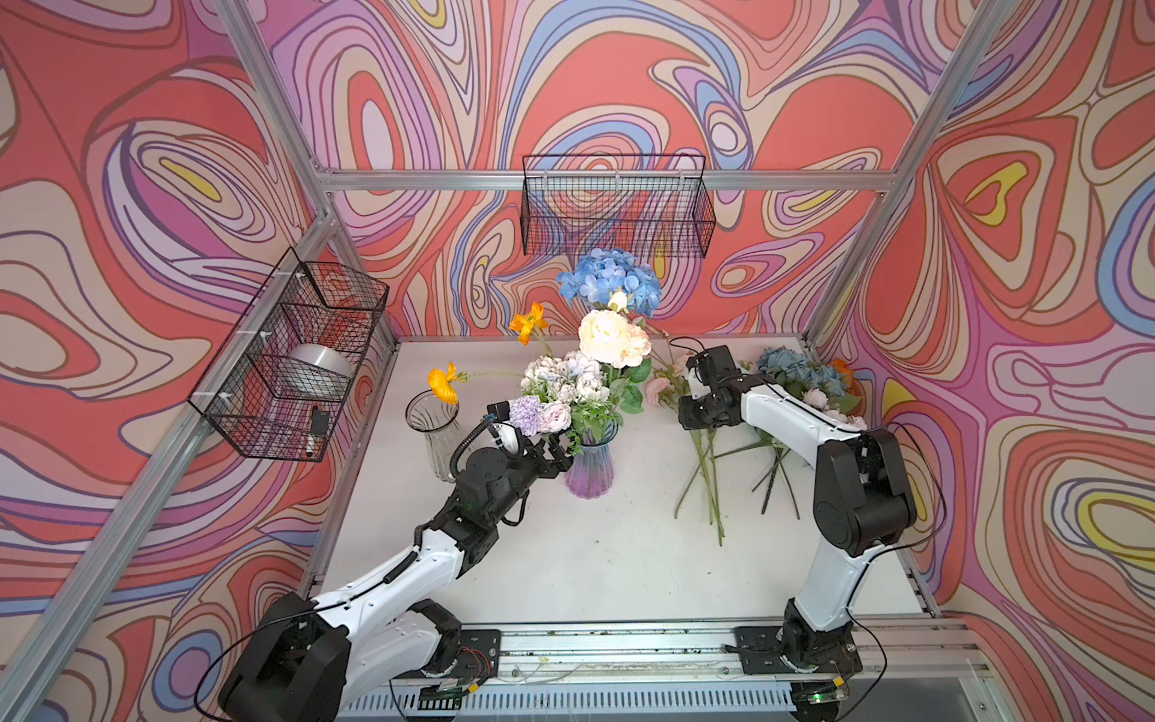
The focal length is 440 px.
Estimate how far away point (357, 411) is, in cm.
110.0
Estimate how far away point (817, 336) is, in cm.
126.7
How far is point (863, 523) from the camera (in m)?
0.501
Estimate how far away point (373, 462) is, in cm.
100.4
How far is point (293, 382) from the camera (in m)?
0.737
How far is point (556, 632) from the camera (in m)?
0.778
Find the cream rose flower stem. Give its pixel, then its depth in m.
(612, 341), 0.638 m
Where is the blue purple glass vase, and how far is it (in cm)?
(589, 474), 88.2 cm
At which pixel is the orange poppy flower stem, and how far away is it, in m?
(528, 324), 0.696 m
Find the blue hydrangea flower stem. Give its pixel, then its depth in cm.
(600, 274), 68.8 cm
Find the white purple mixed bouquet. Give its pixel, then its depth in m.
(566, 394), 0.703 m
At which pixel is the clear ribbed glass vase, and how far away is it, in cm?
(437, 417), 84.6 cm
